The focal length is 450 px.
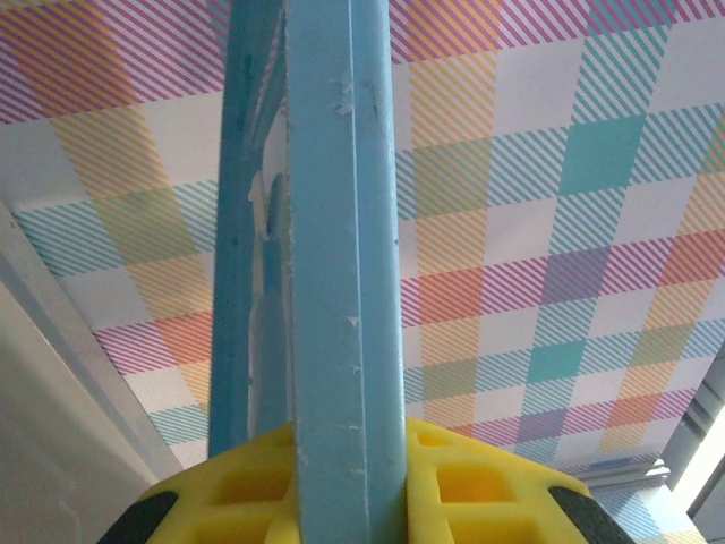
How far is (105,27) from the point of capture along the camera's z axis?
381mm

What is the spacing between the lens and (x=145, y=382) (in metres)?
0.637

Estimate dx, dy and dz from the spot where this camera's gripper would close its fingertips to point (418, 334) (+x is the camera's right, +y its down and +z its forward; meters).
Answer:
(0.090, 0.054, 0.555)

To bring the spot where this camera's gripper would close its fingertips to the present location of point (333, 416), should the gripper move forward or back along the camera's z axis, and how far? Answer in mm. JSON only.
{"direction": "back", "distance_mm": 27}

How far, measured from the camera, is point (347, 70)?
71 millimetres

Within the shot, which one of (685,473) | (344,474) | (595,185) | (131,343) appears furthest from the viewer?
(685,473)

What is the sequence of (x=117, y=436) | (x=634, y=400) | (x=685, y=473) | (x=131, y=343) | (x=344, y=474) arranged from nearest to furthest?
(x=344, y=474) < (x=117, y=436) < (x=131, y=343) < (x=634, y=400) < (x=685, y=473)

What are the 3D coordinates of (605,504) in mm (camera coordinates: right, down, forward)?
(517, 479, 911)

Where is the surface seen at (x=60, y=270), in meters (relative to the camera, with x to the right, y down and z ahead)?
(-0.344, -0.004, 0.513)

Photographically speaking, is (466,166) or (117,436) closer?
(117,436)

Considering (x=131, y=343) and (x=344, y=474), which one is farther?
(x=131, y=343)

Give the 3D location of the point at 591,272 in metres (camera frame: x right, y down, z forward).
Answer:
(0.327, -0.001, 0.613)

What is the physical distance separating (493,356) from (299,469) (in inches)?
26.59

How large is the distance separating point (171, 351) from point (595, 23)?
625 mm

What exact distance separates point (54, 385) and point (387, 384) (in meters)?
0.262

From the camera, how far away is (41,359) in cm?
24.1

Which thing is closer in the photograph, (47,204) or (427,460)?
(427,460)

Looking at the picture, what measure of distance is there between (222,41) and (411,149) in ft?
0.695

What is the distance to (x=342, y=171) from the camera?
7.0 centimetres

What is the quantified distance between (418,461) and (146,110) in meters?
0.452

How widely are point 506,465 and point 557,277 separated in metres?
0.599

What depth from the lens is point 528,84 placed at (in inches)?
17.78

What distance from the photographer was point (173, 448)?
73.5cm

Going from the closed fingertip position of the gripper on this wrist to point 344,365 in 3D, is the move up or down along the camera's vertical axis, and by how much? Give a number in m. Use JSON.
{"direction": "up", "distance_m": 0.021}

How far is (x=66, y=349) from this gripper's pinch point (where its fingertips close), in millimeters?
229

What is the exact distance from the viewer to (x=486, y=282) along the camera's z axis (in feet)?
1.975

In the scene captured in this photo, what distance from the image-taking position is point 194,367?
633 mm
